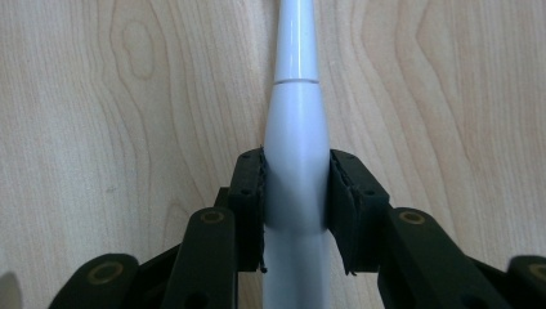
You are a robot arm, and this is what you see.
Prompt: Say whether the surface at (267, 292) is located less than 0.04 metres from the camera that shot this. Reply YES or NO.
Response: NO

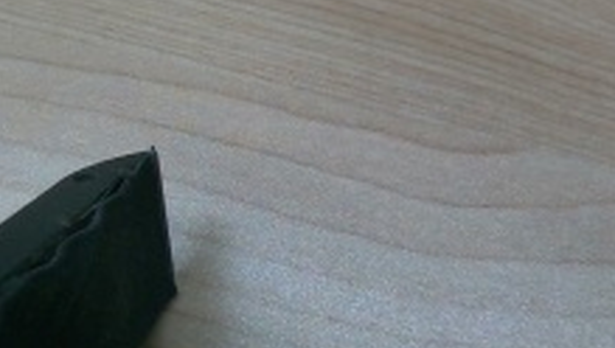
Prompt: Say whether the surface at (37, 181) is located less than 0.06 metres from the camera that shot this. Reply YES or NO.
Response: NO

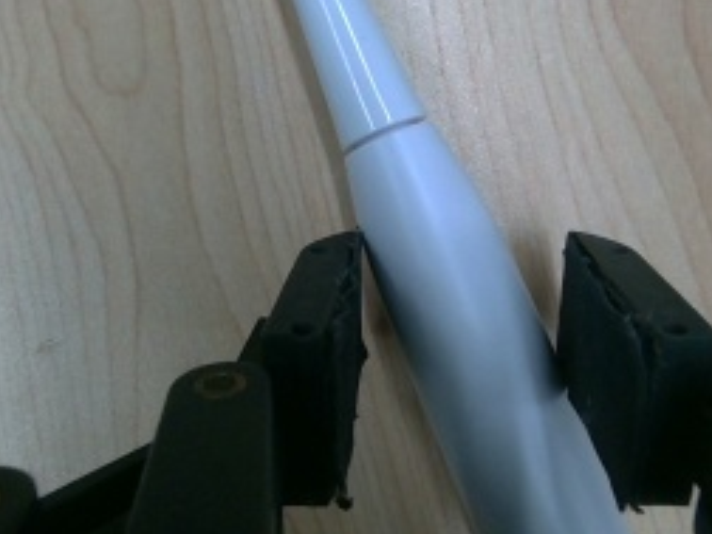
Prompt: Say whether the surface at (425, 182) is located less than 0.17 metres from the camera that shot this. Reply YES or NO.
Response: YES

